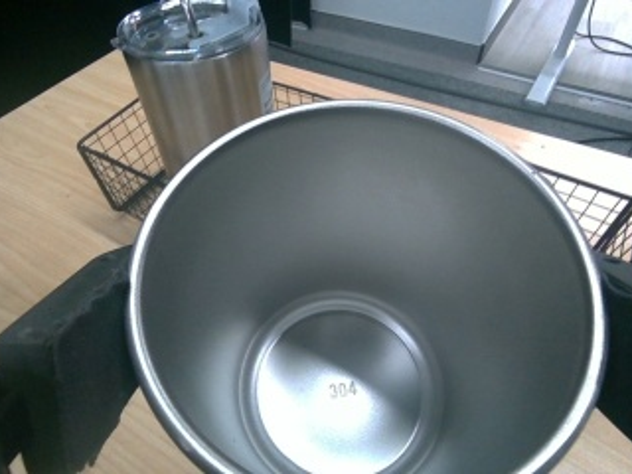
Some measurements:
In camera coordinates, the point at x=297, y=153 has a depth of 10 centimetres.
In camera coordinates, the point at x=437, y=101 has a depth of 155 centimetres.
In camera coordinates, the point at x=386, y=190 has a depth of 10 centimetres.
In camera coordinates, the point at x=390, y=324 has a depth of 13 centimetres.
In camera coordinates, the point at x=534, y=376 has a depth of 8 centimetres.
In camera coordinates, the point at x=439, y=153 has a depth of 10 centimetres.
